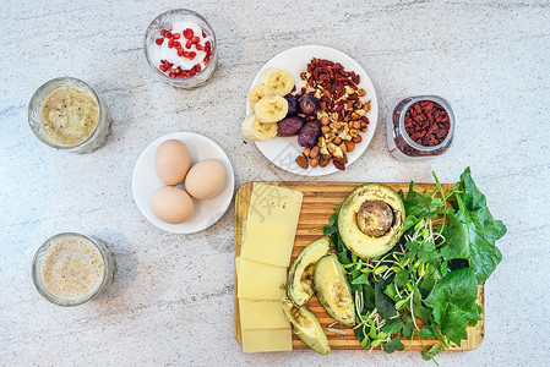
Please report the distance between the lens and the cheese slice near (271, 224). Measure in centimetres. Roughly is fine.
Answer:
Around 84 centimetres.
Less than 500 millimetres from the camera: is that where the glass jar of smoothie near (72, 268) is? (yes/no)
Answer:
No.
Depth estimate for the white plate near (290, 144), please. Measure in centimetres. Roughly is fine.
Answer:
Around 85 centimetres.
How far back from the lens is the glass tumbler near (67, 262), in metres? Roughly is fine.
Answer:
Around 0.84 metres.
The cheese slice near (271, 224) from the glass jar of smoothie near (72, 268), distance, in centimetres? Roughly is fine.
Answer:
Around 25 centimetres.
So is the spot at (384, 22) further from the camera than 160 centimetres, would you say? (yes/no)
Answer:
No.
